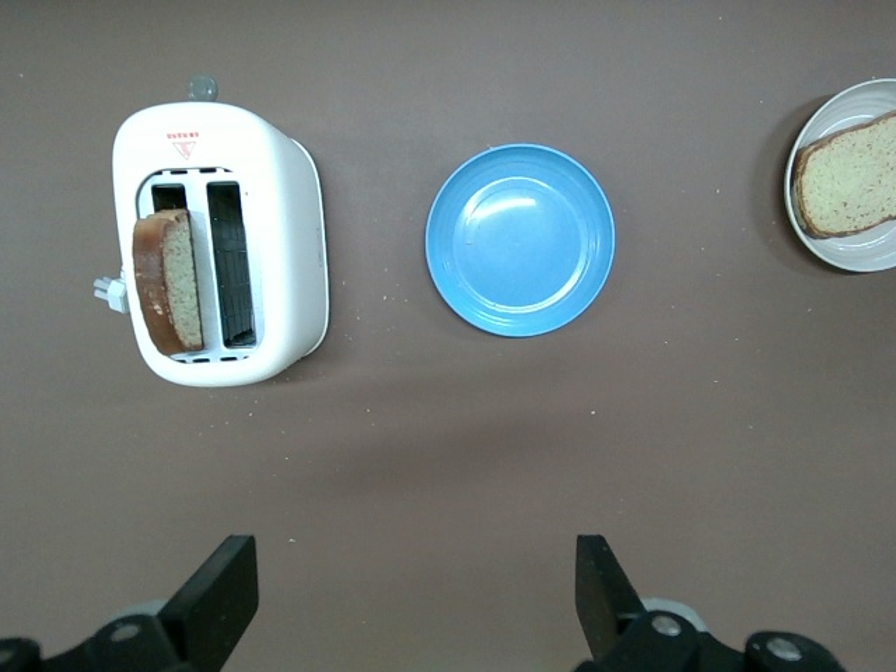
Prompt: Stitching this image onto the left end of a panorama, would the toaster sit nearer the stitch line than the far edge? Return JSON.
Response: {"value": "no"}

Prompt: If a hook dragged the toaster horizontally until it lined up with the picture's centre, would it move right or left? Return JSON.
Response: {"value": "right"}

